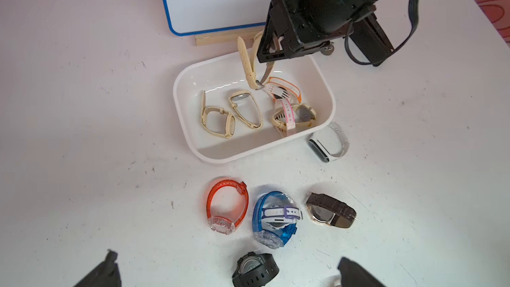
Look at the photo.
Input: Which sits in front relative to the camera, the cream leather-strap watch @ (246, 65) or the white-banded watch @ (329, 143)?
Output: The cream leather-strap watch
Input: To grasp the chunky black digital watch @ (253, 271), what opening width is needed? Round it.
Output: About 6 cm
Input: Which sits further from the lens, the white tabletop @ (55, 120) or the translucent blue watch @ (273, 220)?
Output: The white tabletop
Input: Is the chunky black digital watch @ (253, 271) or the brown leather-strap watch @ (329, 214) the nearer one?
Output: The chunky black digital watch
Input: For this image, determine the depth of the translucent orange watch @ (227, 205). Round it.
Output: About 37 cm
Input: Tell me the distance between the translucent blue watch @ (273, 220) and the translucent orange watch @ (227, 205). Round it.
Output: About 8 cm
